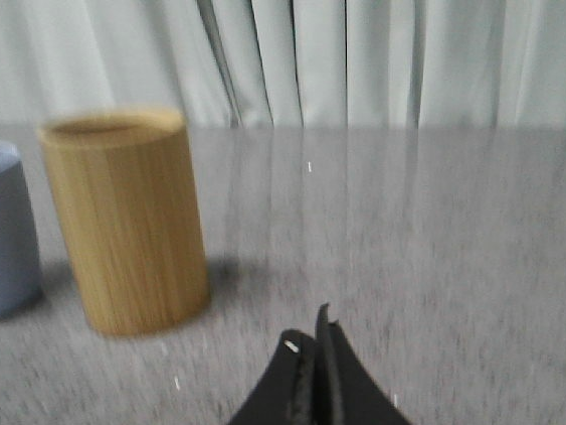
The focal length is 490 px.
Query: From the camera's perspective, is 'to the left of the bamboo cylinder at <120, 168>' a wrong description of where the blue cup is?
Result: no
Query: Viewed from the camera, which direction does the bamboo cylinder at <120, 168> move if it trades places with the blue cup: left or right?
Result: left
